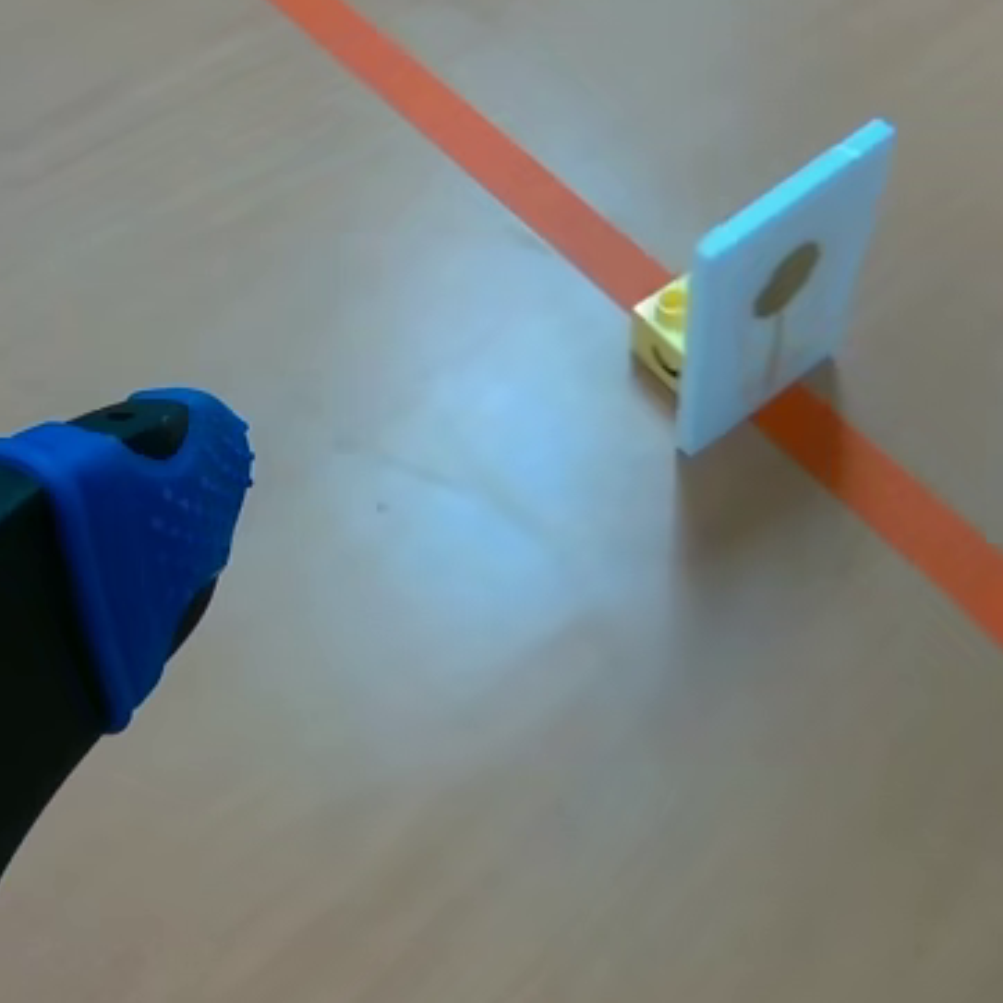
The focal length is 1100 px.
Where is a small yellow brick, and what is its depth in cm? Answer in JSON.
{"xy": [658, 322], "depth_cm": 28.7}
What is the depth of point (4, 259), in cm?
31.6
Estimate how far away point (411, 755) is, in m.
0.245
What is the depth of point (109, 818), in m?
0.238
